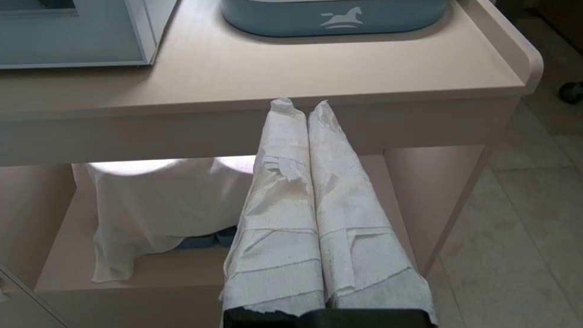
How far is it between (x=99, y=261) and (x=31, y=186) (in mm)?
215

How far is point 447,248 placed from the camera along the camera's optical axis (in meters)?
1.315

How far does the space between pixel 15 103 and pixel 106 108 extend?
0.368 feet

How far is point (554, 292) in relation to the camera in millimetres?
1248

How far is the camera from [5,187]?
0.722m

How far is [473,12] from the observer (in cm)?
55.0

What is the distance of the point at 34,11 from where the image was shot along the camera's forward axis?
0.414 metres

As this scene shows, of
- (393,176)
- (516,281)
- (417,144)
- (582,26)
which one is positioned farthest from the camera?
(582,26)

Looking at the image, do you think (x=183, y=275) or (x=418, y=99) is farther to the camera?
(x=183, y=275)

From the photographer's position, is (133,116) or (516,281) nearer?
(133,116)

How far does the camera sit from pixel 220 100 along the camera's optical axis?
442mm

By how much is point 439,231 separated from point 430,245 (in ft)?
0.177

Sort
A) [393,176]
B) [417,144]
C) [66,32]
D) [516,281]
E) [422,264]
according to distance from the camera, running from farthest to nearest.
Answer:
[516,281] → [393,176] → [422,264] → [417,144] → [66,32]

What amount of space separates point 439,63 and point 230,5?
11.32 inches

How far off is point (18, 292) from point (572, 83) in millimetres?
2141

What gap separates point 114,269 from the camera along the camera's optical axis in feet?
2.707

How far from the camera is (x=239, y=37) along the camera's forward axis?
534 mm

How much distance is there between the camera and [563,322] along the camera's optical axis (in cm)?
119.3

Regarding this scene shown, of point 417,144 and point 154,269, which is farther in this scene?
point 154,269

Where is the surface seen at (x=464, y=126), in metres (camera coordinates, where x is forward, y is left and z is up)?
(0.507, -0.221, 0.049)

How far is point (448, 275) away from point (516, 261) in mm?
242

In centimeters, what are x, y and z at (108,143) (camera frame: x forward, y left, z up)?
(48.2, 23.3, 2.6)

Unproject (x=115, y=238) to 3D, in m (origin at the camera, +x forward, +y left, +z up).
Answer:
(0.789, 0.364, -0.153)
